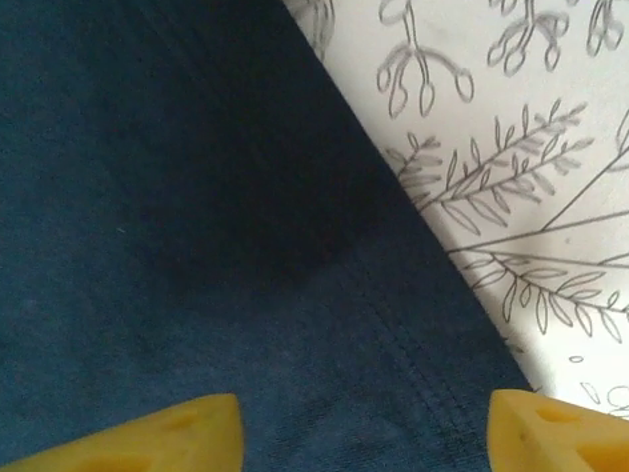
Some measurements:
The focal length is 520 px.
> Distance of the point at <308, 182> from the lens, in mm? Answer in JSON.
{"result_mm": 106}
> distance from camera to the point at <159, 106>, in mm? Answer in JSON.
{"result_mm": 106}
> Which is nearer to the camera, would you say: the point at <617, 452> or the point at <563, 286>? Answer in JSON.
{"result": "point at <617, 452>"}
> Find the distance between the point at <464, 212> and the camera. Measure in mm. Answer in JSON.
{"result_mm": 103}
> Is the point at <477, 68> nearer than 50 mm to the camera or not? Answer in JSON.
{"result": false}
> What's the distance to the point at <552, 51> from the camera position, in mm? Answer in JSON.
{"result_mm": 90}
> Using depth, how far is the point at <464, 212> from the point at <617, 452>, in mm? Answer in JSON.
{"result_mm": 50}
